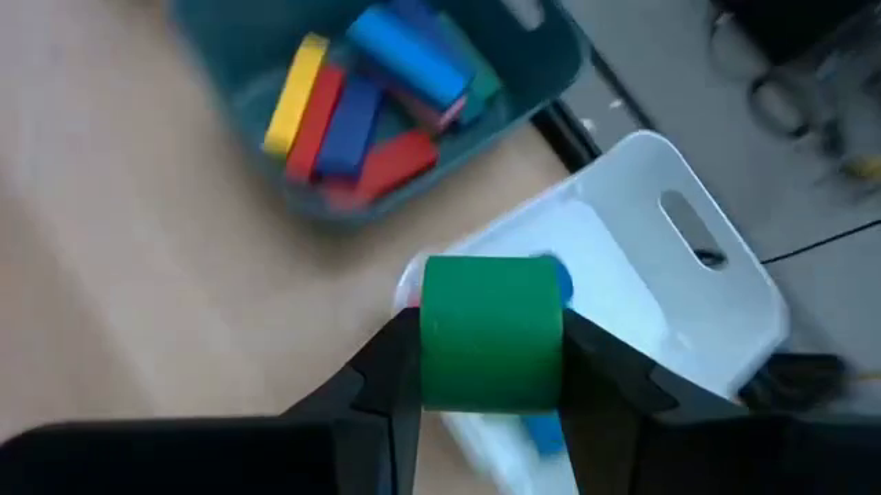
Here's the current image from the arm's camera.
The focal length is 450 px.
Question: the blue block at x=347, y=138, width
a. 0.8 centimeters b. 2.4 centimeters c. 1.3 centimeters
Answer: b.

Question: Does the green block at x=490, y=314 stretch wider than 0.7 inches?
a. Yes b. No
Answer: a.

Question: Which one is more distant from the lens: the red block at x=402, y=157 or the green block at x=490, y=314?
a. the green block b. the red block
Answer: b.

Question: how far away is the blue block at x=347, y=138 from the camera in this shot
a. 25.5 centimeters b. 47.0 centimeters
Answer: a.

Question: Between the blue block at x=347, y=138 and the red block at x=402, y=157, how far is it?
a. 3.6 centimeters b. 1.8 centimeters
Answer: a.

